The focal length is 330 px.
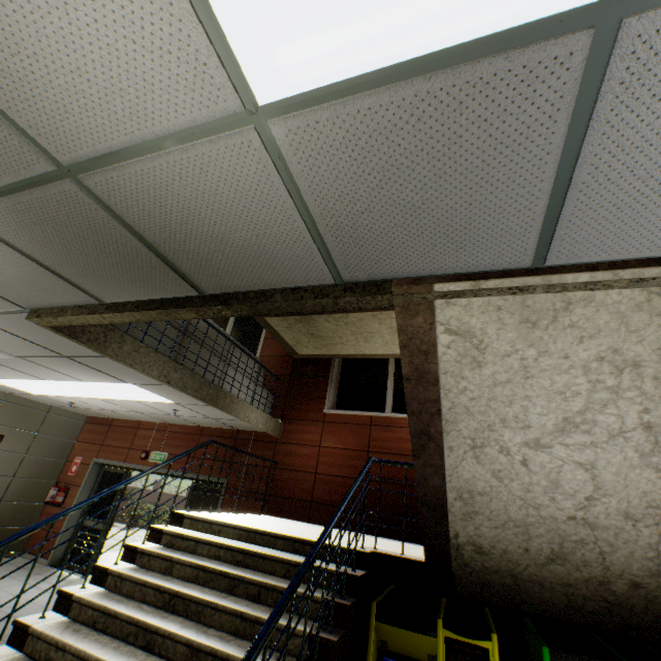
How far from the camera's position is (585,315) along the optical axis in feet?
5.31

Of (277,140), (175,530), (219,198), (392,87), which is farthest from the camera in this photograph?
(175,530)

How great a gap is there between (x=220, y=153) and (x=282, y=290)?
3.05 ft

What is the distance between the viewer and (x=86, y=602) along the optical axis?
3006 mm

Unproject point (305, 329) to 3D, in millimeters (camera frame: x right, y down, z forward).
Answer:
(-499, -10, 6512)

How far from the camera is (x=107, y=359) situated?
4055mm

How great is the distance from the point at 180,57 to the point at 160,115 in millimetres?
239

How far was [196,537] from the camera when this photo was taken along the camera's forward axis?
3.85 meters

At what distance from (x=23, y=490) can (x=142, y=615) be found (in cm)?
757

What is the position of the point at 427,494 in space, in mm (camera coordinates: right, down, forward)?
(756, 1281, 2586)

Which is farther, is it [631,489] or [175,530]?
[175,530]

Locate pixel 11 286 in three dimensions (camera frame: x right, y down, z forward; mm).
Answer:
(-2533, -349, 2627)

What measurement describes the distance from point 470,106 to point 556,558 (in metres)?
3.11

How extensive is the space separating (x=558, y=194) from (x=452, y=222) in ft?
1.25

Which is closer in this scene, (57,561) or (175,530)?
(175,530)

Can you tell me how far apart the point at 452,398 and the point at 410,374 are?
0.30m

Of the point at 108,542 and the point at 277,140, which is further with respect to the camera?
the point at 108,542

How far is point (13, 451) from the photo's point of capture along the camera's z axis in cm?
765

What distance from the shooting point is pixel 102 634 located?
2.82 m

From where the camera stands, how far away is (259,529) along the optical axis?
12.9 feet

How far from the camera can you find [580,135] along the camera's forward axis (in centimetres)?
106

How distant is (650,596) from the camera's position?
2406mm

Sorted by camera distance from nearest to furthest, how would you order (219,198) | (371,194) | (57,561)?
1. (371,194)
2. (219,198)
3. (57,561)
